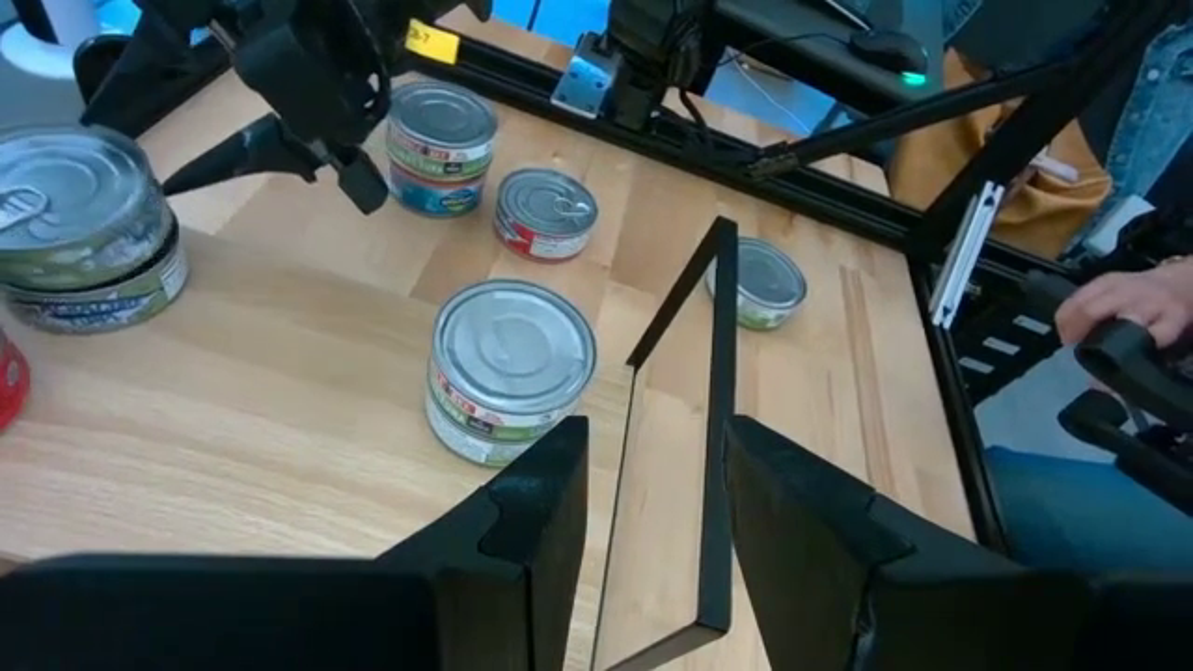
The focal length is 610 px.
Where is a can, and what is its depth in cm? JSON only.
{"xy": [545, 220], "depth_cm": 49.9}
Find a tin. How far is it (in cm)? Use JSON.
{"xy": [772, 287], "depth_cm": 53.0}
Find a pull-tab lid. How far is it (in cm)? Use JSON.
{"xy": [77, 178], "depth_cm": 29.7}
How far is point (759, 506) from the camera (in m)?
0.087
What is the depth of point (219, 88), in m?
0.521
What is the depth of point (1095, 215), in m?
1.253
